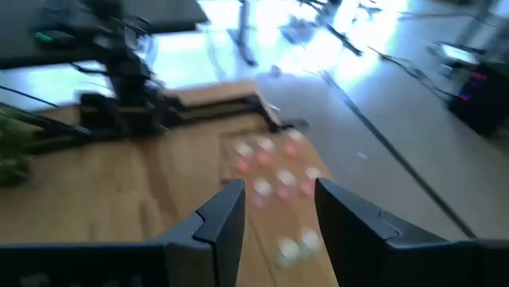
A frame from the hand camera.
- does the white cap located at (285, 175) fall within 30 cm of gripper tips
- No
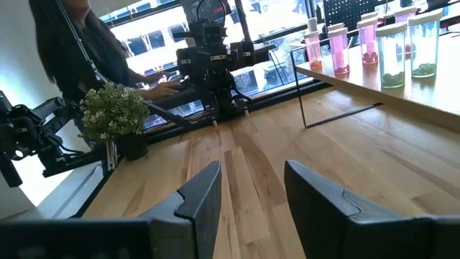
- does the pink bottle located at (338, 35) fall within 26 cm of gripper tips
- No
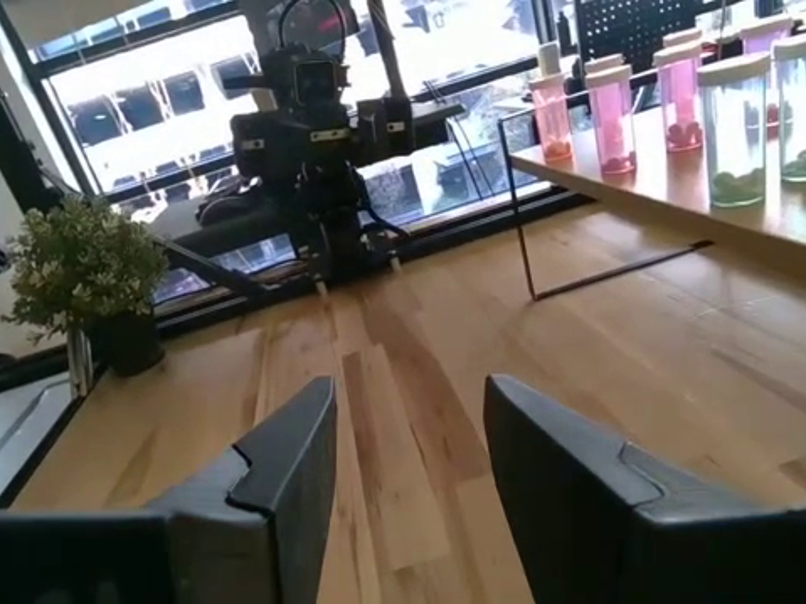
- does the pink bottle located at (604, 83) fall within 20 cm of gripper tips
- No
